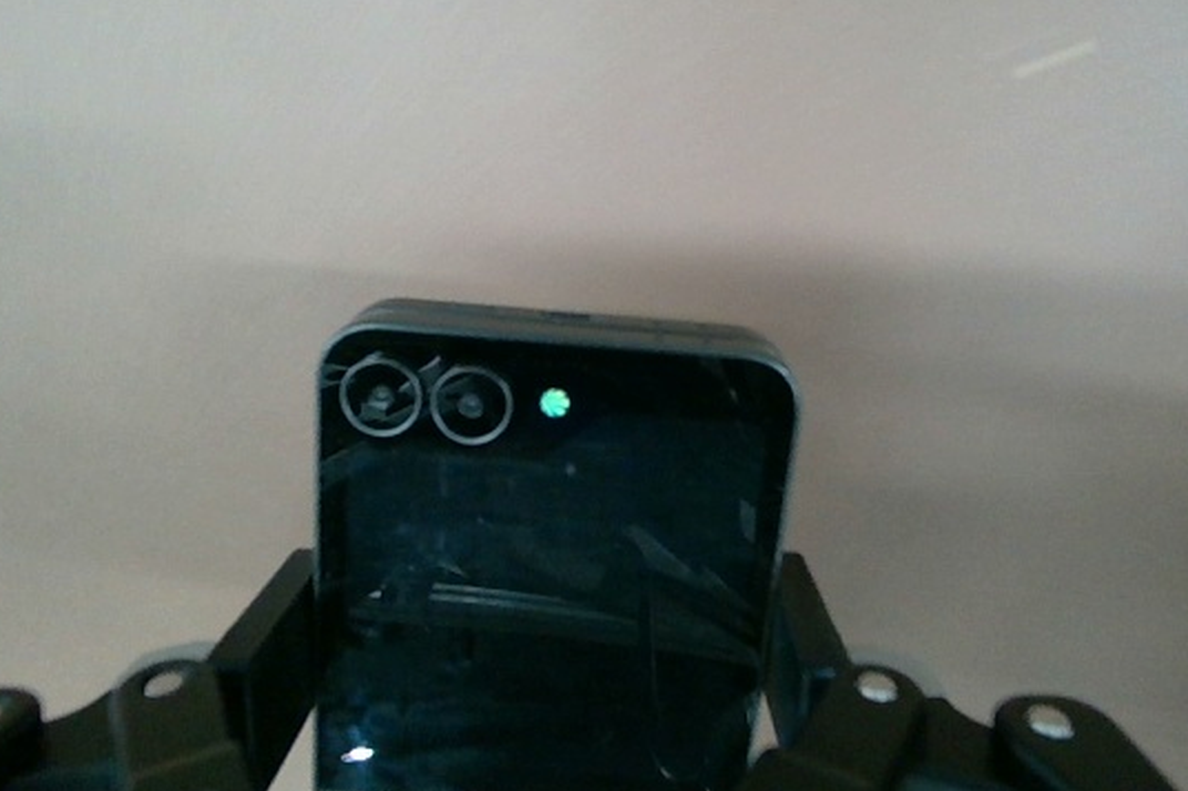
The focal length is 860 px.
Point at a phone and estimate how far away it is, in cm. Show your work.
Location: (552, 486)
Endpoints: (318, 547), (779, 558)
Apparent size = sqrt((779 - 318)^2 + (558 - 547)^2) = 461 px
True size: about 7.2 cm
Depth = focal length * true size / apparent size = 860 * 7.2 / 461 = 13.4 cm
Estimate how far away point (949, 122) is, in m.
0.203
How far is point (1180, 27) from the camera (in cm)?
19.9
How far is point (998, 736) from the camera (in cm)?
10.2
